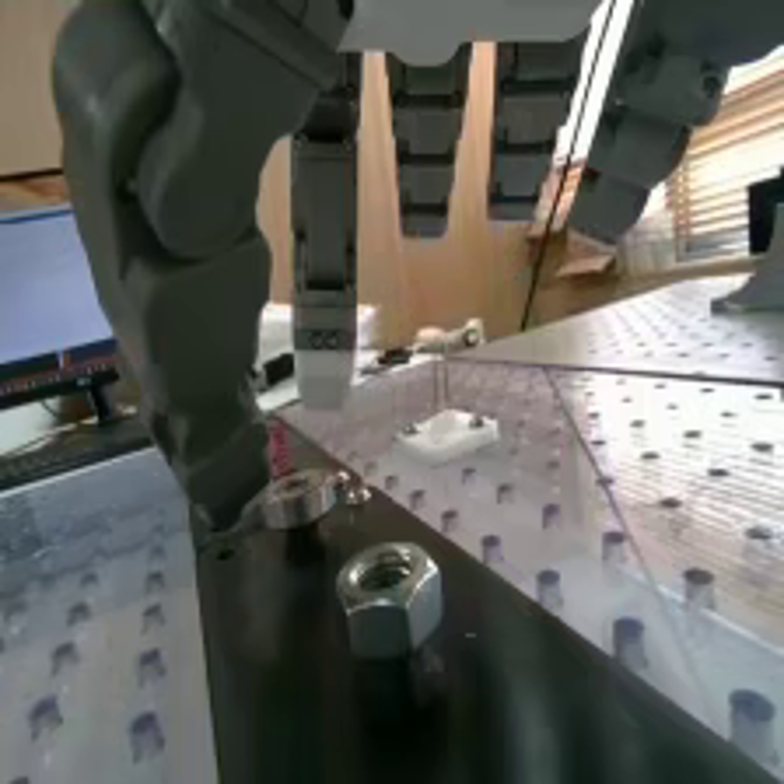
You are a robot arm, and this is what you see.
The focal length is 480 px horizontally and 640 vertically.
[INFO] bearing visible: YES
